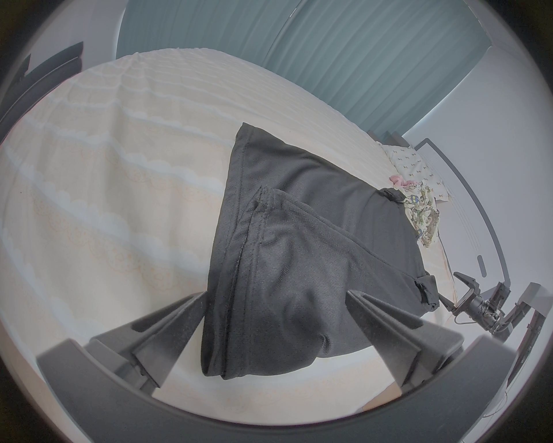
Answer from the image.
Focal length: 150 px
far object the spot at pixel <393, 116> vs the spot at pixel <375, 340> = spot at pixel <393, 116>
range the spot at pixel <348, 116> to the spot at pixel <140, 231> (millimeters) = 1829
the spot at pixel <320, 271> z distance from camera (millimeters) = 139
